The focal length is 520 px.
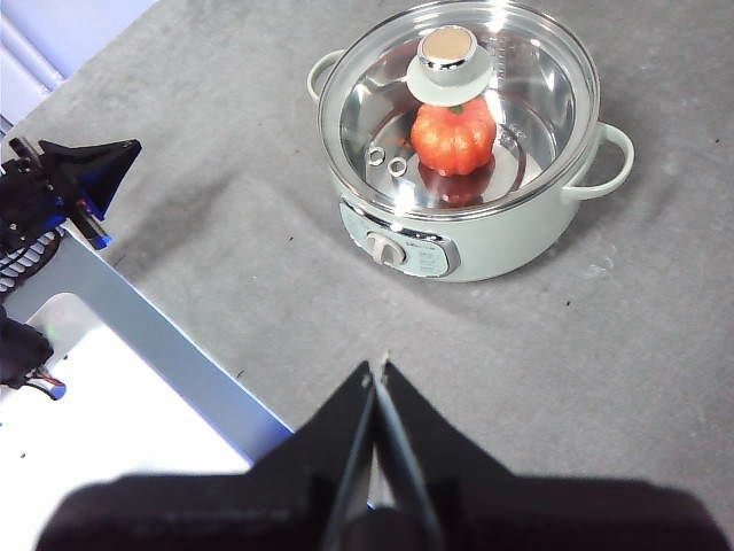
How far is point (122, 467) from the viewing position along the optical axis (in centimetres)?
49.7

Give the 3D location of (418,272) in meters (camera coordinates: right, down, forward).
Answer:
(0.039, -0.001, 0.474)

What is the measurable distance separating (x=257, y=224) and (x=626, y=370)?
41.0cm

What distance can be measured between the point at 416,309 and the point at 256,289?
177 mm

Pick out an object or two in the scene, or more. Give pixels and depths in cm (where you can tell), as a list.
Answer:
- small glossy orange-red pumpkin (454,136): 46.9 cm
- domed glass lid (539,82)

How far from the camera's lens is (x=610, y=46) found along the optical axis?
61.8 centimetres

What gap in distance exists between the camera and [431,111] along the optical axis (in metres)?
0.472

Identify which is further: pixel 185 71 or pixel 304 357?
pixel 185 71

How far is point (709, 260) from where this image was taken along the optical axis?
488mm

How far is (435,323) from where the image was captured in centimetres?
50.9

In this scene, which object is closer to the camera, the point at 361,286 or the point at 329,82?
the point at 329,82

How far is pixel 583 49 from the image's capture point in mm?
440

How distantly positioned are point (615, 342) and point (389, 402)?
0.425m

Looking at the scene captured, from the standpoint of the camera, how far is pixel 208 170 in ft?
2.123

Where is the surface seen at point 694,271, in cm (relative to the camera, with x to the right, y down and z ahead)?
(29.7, -0.2, 48.5)

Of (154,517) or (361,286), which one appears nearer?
(154,517)

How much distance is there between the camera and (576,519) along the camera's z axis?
5.3 centimetres

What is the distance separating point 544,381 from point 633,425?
78 mm
